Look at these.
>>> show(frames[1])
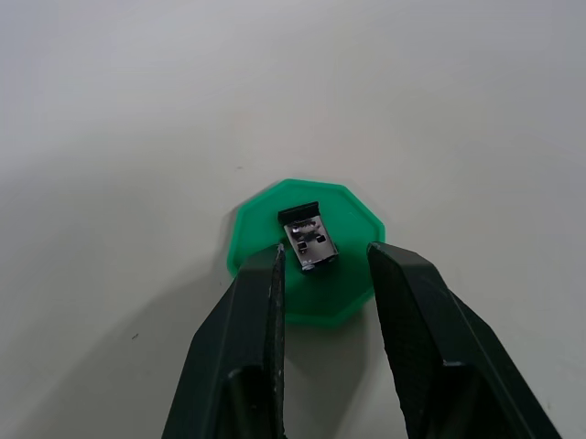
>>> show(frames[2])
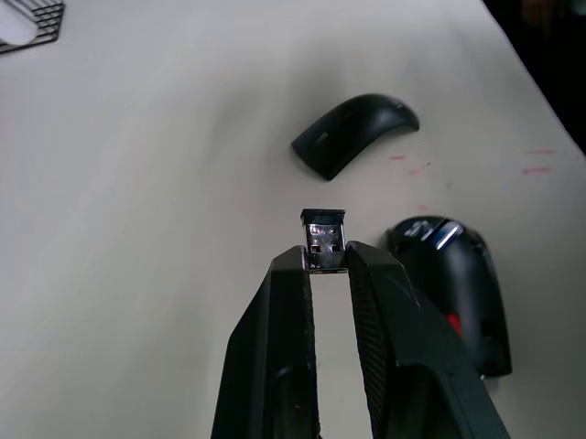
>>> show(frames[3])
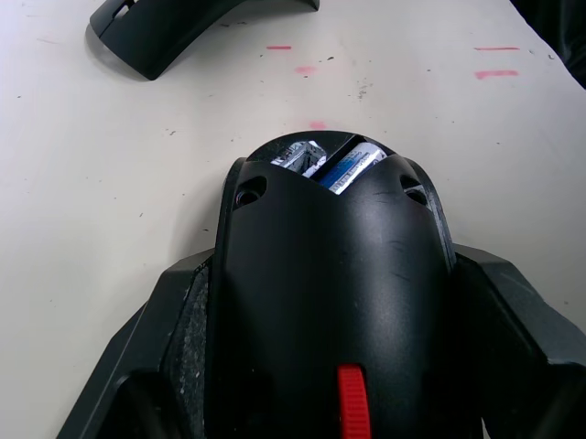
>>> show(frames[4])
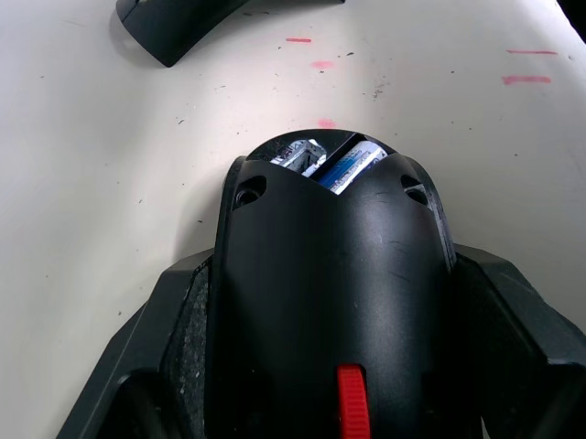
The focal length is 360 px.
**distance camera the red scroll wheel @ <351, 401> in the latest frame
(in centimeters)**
6.3 centimetres

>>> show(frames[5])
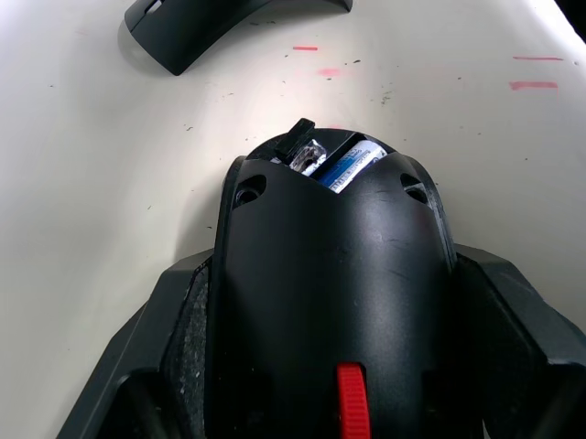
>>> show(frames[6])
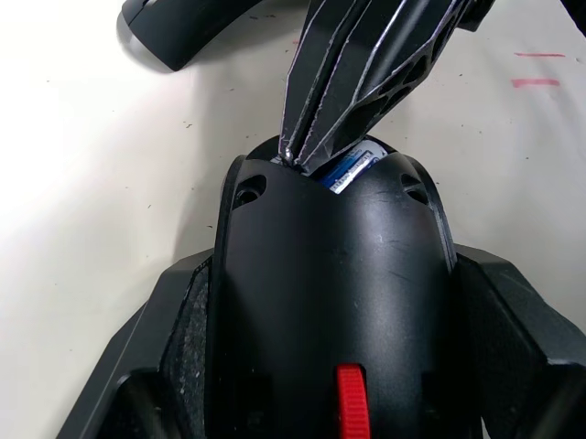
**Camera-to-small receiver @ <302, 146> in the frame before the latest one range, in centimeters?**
10.3 centimetres

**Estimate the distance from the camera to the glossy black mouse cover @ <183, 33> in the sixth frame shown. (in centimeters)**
14.7 centimetres

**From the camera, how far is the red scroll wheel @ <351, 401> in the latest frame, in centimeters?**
6.2 centimetres

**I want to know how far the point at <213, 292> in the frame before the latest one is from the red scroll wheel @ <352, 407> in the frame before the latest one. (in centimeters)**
3.6 centimetres

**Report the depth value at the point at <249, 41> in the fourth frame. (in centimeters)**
15.8 centimetres

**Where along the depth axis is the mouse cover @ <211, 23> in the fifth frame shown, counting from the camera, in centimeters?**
15.3 centimetres

